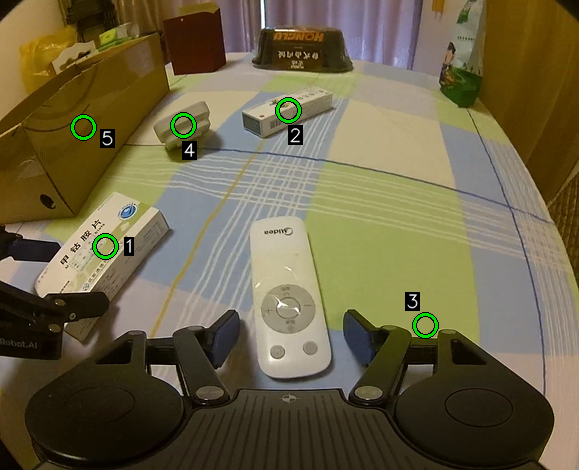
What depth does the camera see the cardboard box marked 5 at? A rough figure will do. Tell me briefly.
Approximately 219 millimetres.
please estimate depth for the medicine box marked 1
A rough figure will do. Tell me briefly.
I'd estimate 175 millimetres.
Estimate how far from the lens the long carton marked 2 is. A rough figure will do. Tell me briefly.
Depth: 294 millimetres.
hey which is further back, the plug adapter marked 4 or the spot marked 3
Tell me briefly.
The plug adapter marked 4.
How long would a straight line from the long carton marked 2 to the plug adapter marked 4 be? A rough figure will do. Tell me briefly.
The distance is about 125 millimetres.
